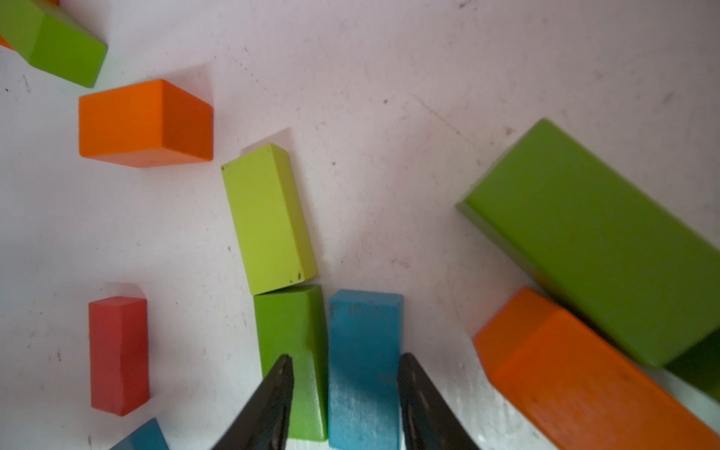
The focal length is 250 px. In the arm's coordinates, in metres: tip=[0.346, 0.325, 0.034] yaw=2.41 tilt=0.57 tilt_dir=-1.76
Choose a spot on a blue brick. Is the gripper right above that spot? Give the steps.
Blue brick: pixel (364, 351)
Where the gripper would land: (356, 356)
Error right in the image ≈ 0.004 m
Error up in the image ≈ 0.002 m
Image right, in the arm's axes = (cos(yaw), sin(yaw)) = (cos(2.41), sin(2.41)) = (-0.744, 0.668)
Image up, in the arm's axes = (-sin(yaw), cos(yaw)) = (-0.668, -0.744)
Move = error right × image right + error up × image up = 0.004 × (-0.744, 0.668) + 0.002 × (-0.668, -0.744) = (-0.004, 0.001) m
Target = tip + move = (0.346, 0.325) + (-0.004, 0.001) = (0.342, 0.326) m
Length of the move = √((-0.004)² + 0.001²) = 0.004 m
Lined up (within 0.02 m)? 0.004 < 0.02, so yes
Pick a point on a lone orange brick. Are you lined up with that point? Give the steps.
Lone orange brick: pixel (143, 120)
Where the gripper would land: (356, 356)
Error right in the image ≈ -0.097 m
Error up in the image ≈ 0.094 m
Image right, in the arm's axes = (cos(yaw), sin(yaw)) = (cos(2.41), sin(2.41)) = (-0.744, 0.668)
Image up, in the arm's axes = (-sin(yaw), cos(yaw)) = (-0.668, -0.744)
Move = error right × image right + error up × image up = -0.097 × (-0.744, 0.668) + 0.094 × (-0.668, -0.744) = (0.009, -0.135) m
Target = tip + move = (0.346, 0.325) + (0.009, -0.135) = (0.355, 0.190) m
Length of the move = √(0.009² + (-0.135)²) = 0.135 m
Lined up (within 0.02 m)? 0.135 ≥ 0.02, so no
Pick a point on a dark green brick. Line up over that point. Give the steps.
Dark green brick: pixel (597, 240)
Where the gripper would land: (356, 356)
Error right in the image ≈ 0.071 m
Error up in the image ≈ 0.046 m
Image right, in the arm's axes = (cos(yaw), sin(yaw)) = (cos(2.41), sin(2.41)) = (-0.744, 0.668)
Image up, in the arm's axes = (-sin(yaw), cos(yaw)) = (-0.668, -0.744)
Move = error right × image right + error up × image up = 0.071 × (-0.744, 0.668) + 0.046 × (-0.668, -0.744) = (-0.084, 0.013) m
Target = tip + move = (0.346, 0.325) + (-0.084, 0.013) = (0.262, 0.338) m
Length of the move = √((-0.084)² + 0.013²) = 0.085 m
Lined up before the move (within 0.02 m)? 0.085 ≥ 0.02, so no
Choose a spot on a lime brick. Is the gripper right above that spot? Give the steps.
Lime brick: pixel (269, 218)
Where the gripper would land: (356, 356)
Error right in the image ≈ -0.040 m
Error up in the image ≈ 0.052 m
Image right, in the arm's axes = (cos(yaw), sin(yaw)) = (cos(2.41), sin(2.41)) = (-0.744, 0.668)
Image up, in the arm's axes = (-sin(yaw), cos(yaw)) = (-0.668, -0.744)
Move = error right × image right + error up × image up = -0.040 × (-0.744, 0.668) + 0.052 × (-0.668, -0.744) = (-0.005, -0.065) m
Target = tip + move = (0.346, 0.325) + (-0.005, -0.065) = (0.341, 0.260) m
Length of the move = √((-0.005)² + (-0.065)²) = 0.065 m
Lined up (within 0.02 m)? 0.065 ≥ 0.02, so no
